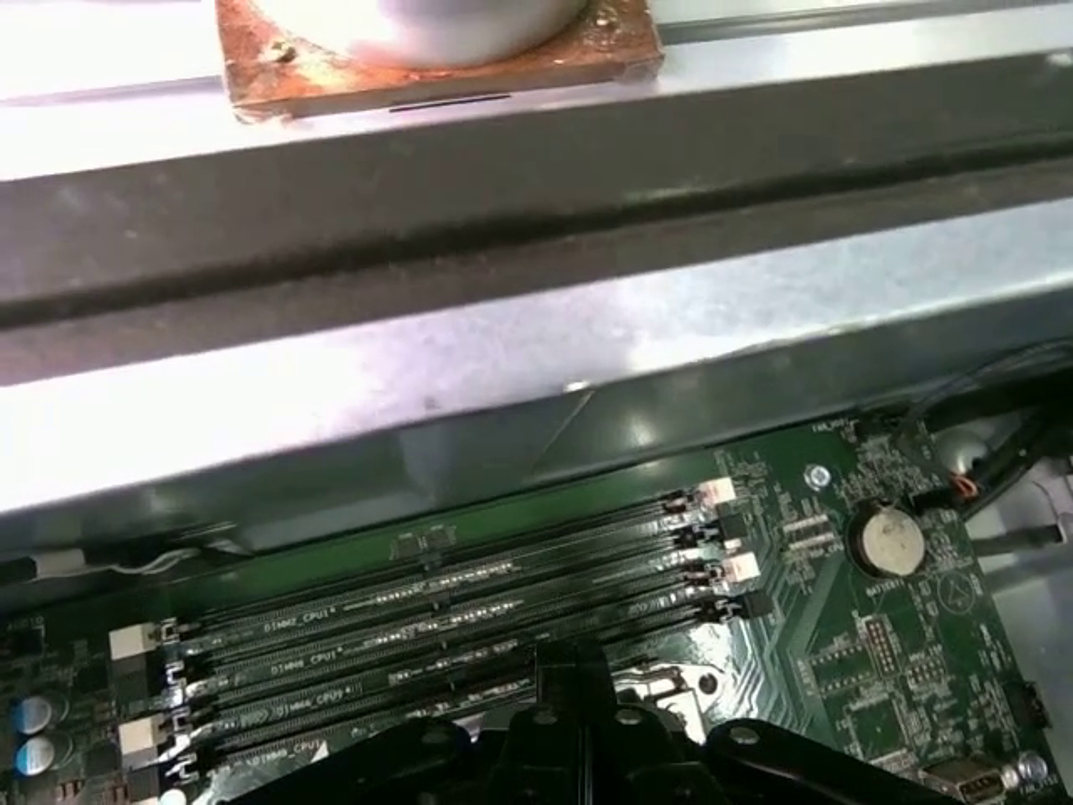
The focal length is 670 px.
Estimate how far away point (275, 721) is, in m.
0.163
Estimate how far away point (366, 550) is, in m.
0.177
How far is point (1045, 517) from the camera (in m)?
0.228
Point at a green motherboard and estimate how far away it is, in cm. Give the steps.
Pixel: (758, 577)
Edges: (46, 612), (996, 612)
Apparent span = 996 − 46 = 950 px
Actual span ≈ 26.4 cm
Depth = focal length × actual span / apparent span = 670 × 26.4 / 950 = 18.6 cm
